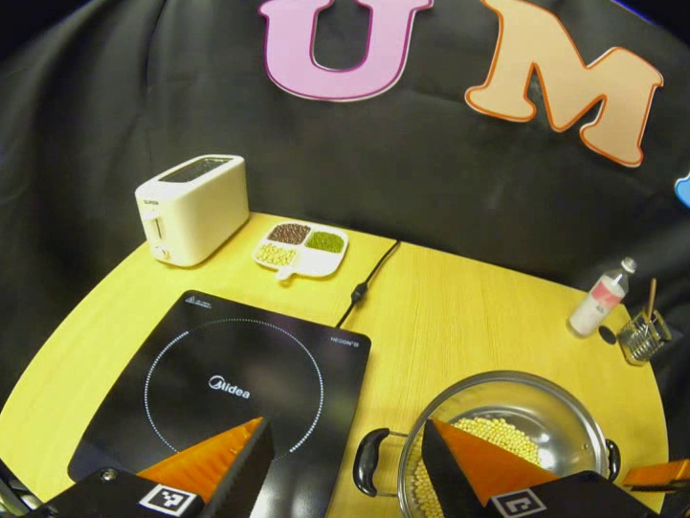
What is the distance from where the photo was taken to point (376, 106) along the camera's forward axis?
0.459m

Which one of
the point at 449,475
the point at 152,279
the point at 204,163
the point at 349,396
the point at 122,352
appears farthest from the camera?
the point at 204,163

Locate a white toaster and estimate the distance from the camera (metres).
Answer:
(192, 194), 0.435 metres

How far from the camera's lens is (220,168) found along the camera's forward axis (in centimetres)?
50.4

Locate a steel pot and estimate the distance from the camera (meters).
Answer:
[556,424], 0.245 meters

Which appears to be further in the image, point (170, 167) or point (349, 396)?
point (170, 167)

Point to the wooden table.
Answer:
(464, 322)

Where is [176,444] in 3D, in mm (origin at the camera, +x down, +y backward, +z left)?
(185, -199, 158)

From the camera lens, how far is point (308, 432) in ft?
0.785

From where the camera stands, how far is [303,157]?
1.849 feet

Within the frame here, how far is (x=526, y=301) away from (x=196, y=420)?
21.78 inches

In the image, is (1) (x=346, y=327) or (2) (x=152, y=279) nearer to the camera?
(1) (x=346, y=327)

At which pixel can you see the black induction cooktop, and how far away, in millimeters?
[226,389], 265 millimeters

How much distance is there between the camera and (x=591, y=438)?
0.199 meters

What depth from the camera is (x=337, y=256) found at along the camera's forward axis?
1.770 feet

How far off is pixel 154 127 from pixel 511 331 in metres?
0.873

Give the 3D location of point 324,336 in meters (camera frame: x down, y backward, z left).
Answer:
(0.101, -0.343, 0.024)

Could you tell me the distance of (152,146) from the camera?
23.04 inches

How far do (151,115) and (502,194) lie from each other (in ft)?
2.534

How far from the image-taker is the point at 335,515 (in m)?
0.189

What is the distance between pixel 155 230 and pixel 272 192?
0.878 ft
